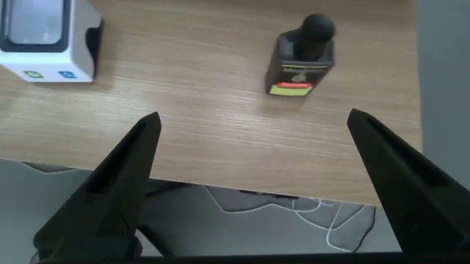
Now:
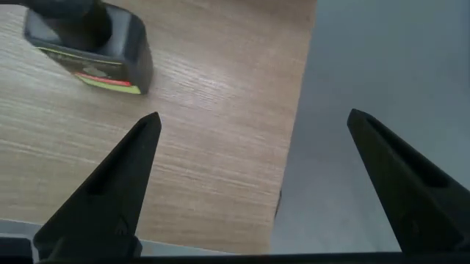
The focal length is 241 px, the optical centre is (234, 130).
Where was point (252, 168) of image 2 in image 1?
hidden
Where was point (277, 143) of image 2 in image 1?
[409, 117]
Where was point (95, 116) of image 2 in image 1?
[278, 115]
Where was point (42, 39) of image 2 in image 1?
[284, 61]
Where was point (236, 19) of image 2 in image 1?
[354, 31]
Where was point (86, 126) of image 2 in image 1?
[273, 122]
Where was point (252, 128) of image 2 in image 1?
[386, 109]
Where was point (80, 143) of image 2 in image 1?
[272, 134]
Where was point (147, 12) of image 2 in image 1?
hidden
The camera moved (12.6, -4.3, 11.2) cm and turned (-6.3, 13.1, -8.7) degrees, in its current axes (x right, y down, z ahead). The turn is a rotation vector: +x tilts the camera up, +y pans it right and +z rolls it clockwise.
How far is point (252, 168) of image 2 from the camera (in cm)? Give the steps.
Same point in image 1: hidden, so can't triangulate
Depth by eye ≈ 28.1 cm
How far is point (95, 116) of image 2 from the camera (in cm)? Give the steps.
Same point in image 1: (278, 115)
Lens distortion: small
Without the rotation = (278, 115) rotated by (6.3, -13.1, 8.7) degrees = (227, 91)
Disparity in x = 227 - 95 = 132 px
Pixels from centre = 227 - 234 = -7 px
Depth = (focal length × move right - pixels from centre × move ahead) / disparity = (241 × 12.6 - (-7) × 11.2) / 132 = (3036.6 - (-78.4)) / 132 = 3115 / 132 = 23.6 cm
